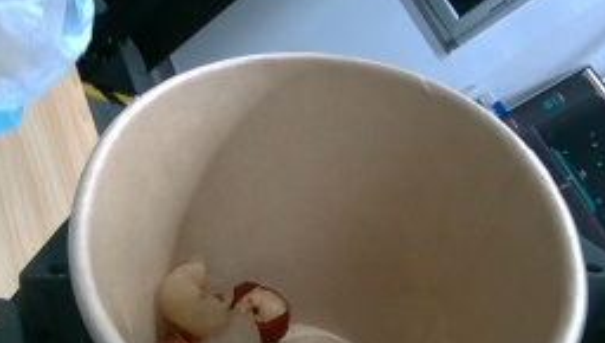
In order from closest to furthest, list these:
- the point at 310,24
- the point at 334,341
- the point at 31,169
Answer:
the point at 334,341 → the point at 31,169 → the point at 310,24

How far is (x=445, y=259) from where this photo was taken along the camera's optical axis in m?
0.102

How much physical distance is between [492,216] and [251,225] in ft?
0.197

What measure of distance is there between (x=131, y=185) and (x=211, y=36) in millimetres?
1844

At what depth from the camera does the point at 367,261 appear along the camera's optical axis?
0.130 metres

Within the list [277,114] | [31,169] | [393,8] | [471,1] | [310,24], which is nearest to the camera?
[277,114]

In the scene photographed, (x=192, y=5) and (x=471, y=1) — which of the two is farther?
(x=192, y=5)

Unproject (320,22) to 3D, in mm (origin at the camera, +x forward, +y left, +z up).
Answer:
(1626, -52, 465)

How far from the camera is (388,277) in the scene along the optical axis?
0.125 m

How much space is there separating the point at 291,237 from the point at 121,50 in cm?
185.7

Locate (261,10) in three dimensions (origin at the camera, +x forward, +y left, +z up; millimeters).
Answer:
(1732, 142, 540)

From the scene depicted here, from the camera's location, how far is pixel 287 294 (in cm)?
14.6

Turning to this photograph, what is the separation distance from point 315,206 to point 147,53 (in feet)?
5.479

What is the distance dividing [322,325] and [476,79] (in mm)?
1361

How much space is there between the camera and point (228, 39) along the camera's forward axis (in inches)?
70.86

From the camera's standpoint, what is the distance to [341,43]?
1.591 meters

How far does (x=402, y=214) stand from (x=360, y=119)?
23 millimetres

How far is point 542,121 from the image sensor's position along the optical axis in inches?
67.22

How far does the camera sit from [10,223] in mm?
419

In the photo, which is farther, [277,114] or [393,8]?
[393,8]

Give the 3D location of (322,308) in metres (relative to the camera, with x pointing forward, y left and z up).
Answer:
(0.147, -0.005, -0.039)

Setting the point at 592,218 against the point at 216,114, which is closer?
the point at 216,114

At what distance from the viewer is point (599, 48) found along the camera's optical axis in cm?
159.2
